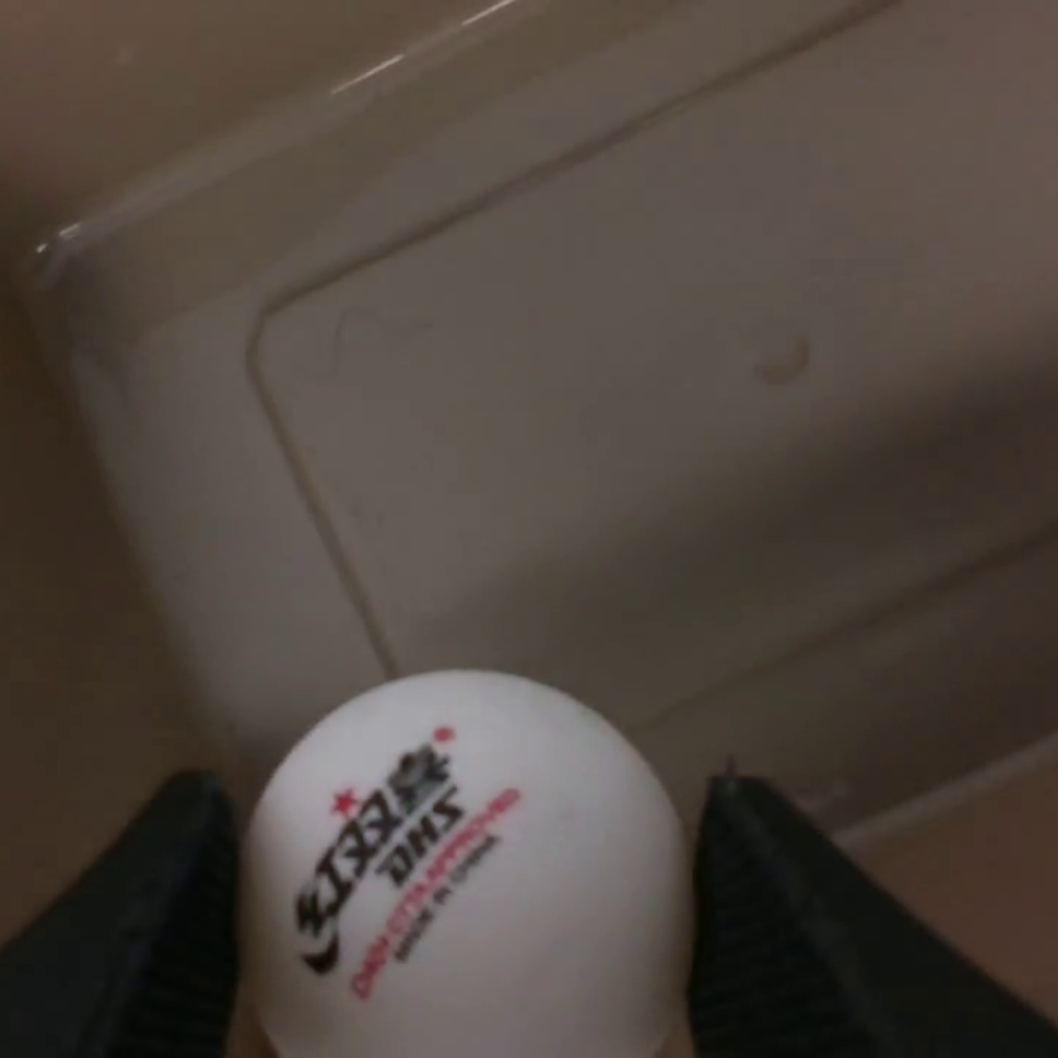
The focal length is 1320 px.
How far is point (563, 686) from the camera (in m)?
0.232
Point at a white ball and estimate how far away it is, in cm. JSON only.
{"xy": [469, 908], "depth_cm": 9.7}
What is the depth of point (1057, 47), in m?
0.244
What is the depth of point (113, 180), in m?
0.247
